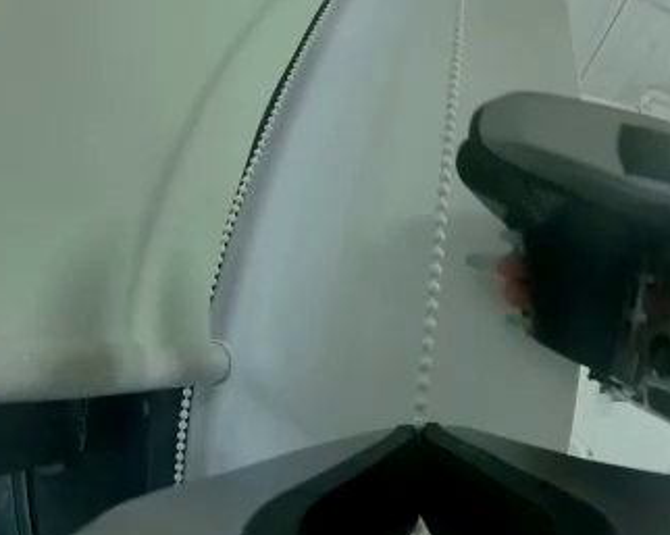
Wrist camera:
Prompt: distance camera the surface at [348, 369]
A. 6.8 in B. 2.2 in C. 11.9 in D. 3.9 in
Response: A

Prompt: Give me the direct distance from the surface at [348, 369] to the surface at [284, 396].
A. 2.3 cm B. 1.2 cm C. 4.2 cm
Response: C

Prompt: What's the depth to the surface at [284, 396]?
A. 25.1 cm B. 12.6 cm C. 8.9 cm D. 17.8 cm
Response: D

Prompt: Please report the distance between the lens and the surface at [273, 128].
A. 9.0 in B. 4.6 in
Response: A

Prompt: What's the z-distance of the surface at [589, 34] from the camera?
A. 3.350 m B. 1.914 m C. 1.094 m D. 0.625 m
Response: C

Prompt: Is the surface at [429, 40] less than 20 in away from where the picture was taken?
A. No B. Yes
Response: B

